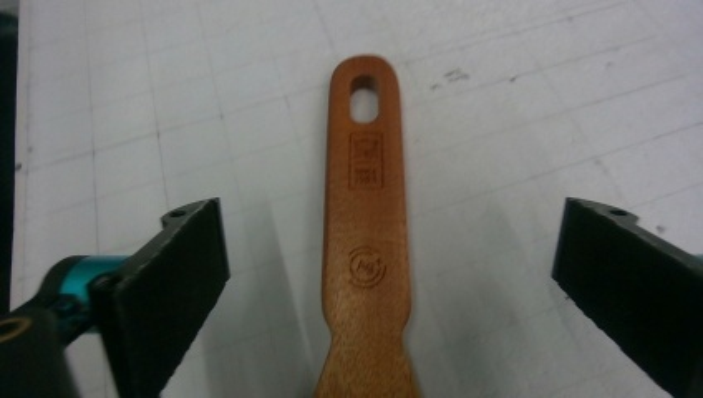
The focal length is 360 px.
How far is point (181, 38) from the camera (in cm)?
14.5
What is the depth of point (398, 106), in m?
0.120
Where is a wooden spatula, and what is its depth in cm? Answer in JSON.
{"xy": [367, 370], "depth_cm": 9.0}
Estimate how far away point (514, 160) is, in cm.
12.0
